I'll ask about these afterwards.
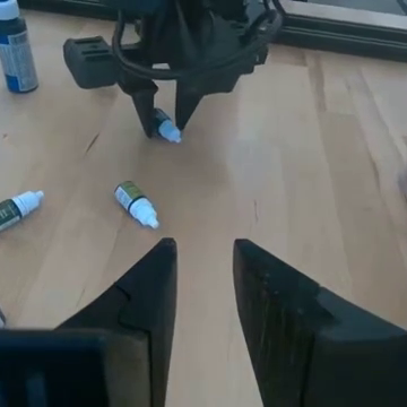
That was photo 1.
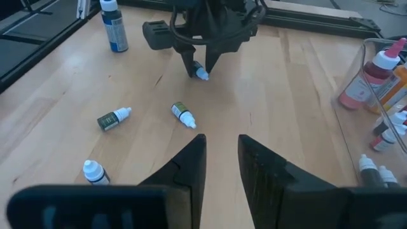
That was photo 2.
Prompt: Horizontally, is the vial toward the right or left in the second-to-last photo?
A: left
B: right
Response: A: left

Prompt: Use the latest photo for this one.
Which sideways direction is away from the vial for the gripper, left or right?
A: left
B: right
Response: B: right

